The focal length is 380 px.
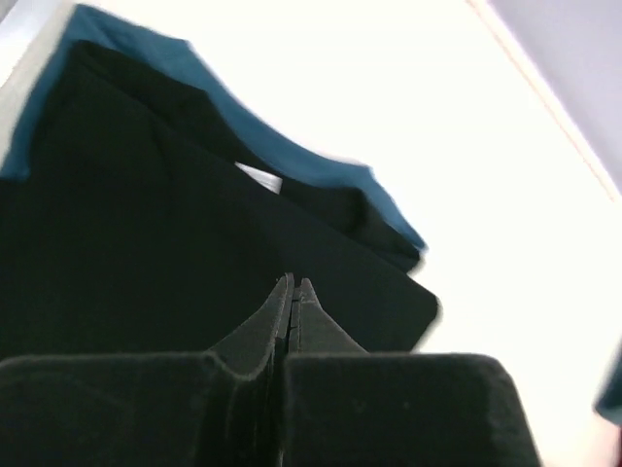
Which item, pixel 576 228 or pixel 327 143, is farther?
pixel 576 228

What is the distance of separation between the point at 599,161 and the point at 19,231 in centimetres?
53.8

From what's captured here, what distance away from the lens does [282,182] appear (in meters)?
0.261

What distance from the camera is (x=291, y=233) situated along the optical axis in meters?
0.253

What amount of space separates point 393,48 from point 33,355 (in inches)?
12.44

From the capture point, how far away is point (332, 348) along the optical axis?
8.0 cm

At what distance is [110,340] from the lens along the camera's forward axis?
222 millimetres

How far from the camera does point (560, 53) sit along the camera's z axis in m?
0.334

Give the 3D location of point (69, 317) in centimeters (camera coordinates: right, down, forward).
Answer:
(-13.9, 4.5, 21.4)

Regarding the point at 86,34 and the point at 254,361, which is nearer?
the point at 254,361

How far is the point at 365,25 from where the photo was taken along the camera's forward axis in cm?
28.2

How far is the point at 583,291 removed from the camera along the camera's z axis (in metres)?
0.457

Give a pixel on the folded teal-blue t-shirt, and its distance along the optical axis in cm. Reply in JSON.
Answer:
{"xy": [126, 37], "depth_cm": 21.7}

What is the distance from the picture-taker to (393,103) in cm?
30.3

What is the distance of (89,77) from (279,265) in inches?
6.00

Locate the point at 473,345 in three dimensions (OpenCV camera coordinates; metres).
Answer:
(0.165, 0.111, 0.390)

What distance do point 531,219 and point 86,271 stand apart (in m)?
0.402

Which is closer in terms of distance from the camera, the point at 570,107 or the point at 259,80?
the point at 259,80
